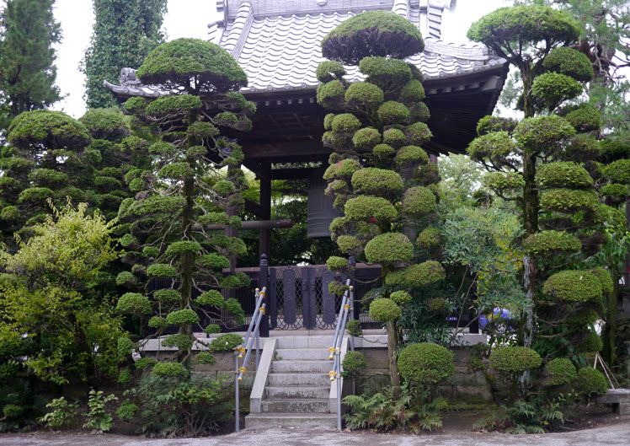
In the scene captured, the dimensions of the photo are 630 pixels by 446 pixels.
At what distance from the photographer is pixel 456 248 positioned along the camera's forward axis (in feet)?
21.1

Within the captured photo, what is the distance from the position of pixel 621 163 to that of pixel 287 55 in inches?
235

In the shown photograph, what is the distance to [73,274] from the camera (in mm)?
6926

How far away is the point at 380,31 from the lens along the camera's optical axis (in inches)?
262

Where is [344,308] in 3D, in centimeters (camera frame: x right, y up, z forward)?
(38, -110, 710)

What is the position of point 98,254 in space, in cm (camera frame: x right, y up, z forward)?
(-285, -41, 721)

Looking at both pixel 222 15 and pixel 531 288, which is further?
pixel 222 15

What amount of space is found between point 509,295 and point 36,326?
580cm

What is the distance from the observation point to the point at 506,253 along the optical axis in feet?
22.2

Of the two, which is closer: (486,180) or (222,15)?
(486,180)

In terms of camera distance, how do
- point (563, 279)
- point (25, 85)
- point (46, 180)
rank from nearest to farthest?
point (563, 279) → point (46, 180) → point (25, 85)

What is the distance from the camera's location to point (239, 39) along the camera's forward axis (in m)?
10.9

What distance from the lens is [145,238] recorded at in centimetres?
876

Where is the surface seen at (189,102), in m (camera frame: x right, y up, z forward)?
(-1.54, 1.48, 6.73)

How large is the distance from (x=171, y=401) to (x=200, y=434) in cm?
52

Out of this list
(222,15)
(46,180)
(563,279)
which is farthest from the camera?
(222,15)

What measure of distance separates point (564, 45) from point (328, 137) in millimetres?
3106

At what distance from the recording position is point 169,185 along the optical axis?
7.16m

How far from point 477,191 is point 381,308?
7.05ft

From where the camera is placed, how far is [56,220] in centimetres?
789

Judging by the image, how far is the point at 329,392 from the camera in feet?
22.0

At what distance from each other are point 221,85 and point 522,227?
4.18 m

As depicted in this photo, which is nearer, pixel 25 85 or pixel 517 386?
pixel 517 386
